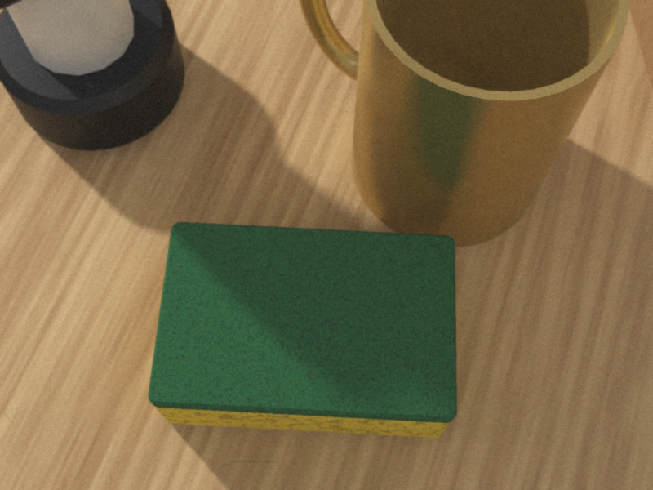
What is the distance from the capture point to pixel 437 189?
274mm

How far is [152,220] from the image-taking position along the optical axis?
32.1 centimetres

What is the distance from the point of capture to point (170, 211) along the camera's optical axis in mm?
322

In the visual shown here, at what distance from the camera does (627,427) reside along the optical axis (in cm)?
29.0

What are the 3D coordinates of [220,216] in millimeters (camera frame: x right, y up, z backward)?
(-42, 12, -322)

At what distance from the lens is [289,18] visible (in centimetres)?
36.0

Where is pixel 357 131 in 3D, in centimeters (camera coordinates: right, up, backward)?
(1.1, 4.1, -29.6)

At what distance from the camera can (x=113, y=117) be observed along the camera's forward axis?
31.0 centimetres

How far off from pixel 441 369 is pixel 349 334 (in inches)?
1.26

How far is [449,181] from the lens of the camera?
26.8 centimetres

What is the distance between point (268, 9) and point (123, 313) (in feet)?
0.497

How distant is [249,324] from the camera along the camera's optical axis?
0.268m

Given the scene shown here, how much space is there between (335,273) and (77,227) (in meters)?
0.111

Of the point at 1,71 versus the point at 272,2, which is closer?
the point at 1,71

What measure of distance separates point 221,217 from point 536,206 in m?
0.126

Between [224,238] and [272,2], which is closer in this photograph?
[224,238]

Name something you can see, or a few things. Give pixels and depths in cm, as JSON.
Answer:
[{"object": "sponge", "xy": [307, 330], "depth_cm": 26.8}]
